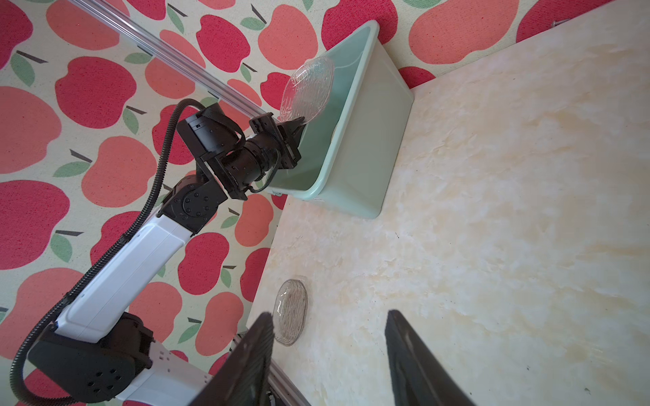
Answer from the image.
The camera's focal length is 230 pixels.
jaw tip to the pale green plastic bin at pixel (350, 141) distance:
35.1 cm
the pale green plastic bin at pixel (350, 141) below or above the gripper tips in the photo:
above
